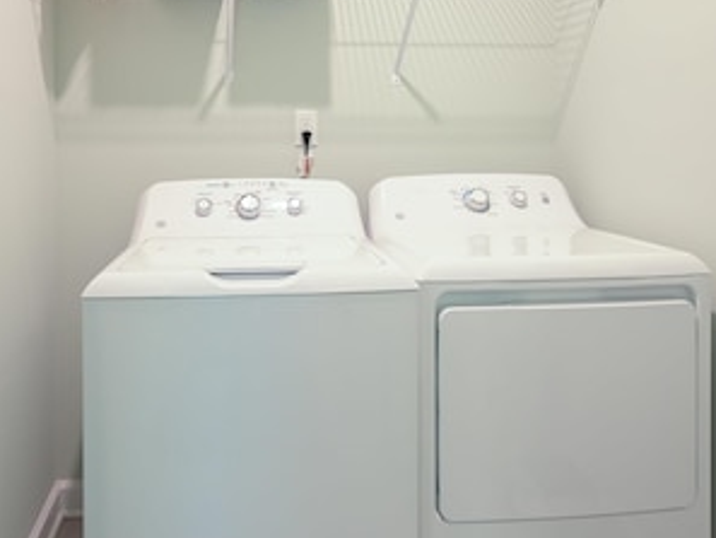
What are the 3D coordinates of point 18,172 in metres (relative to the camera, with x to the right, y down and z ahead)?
(-0.81, -0.24, 2.15)

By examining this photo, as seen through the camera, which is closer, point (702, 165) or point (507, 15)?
point (702, 165)

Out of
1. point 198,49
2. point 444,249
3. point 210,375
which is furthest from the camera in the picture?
point 198,49

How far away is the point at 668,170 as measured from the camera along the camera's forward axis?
6.63ft

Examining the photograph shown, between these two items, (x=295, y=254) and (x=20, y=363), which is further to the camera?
(x=20, y=363)

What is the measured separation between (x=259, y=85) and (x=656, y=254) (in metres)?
1.37

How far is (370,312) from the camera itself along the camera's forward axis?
1721 millimetres

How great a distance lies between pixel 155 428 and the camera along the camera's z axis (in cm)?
171

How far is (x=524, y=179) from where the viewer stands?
2.45 m

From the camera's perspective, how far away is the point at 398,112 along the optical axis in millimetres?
2678

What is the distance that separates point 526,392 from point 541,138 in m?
1.21

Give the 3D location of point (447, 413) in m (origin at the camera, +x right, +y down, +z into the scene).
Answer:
(0.19, 0.29, 1.78)

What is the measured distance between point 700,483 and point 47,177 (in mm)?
1874

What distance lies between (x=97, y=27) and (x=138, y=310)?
122 cm

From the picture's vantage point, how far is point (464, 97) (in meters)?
2.70

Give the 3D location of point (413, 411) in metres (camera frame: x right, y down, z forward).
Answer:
(0.12, 0.28, 1.75)

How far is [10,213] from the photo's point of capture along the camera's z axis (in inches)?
82.5

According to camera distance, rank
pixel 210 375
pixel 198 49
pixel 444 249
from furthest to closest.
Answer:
1. pixel 198 49
2. pixel 444 249
3. pixel 210 375

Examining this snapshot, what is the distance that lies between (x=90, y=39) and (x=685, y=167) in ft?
5.68

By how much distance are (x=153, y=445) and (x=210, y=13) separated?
1.40m

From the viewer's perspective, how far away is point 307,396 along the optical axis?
1.72 m

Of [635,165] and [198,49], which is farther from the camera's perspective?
[198,49]

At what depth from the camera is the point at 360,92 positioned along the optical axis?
8.73ft
